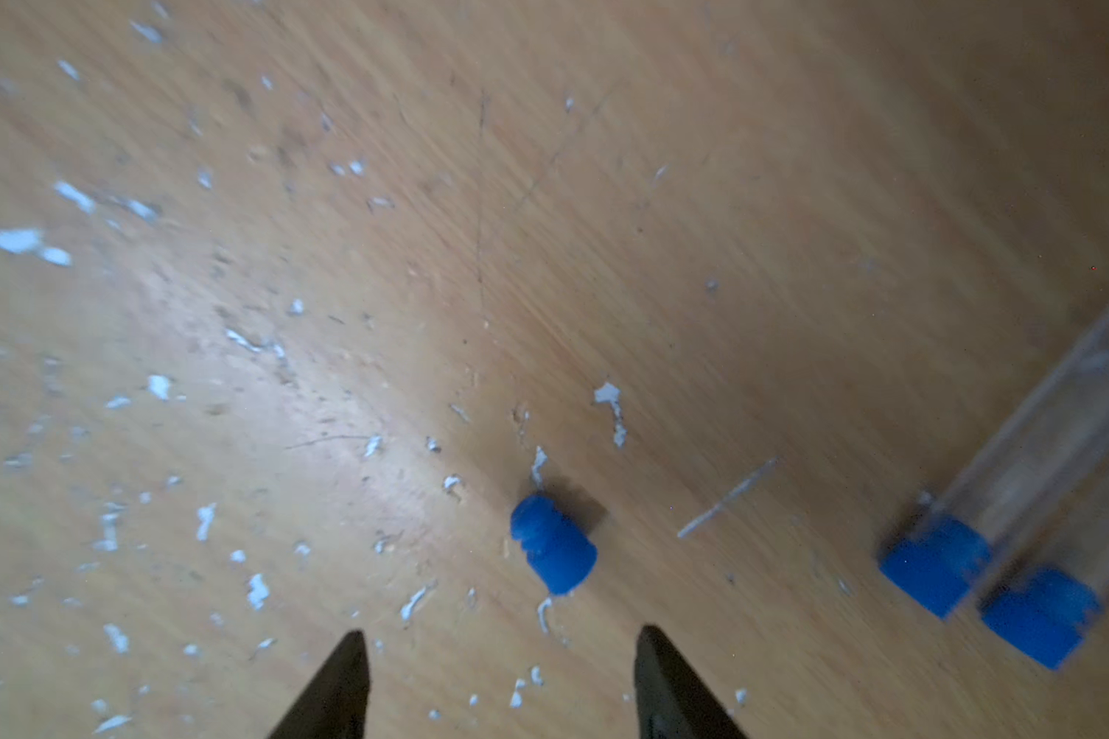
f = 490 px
Where along the depth axis is the test tube near (x=1052, y=457), counting from the camera?
Options: 5 inches | 8 inches
Answer: 5 inches
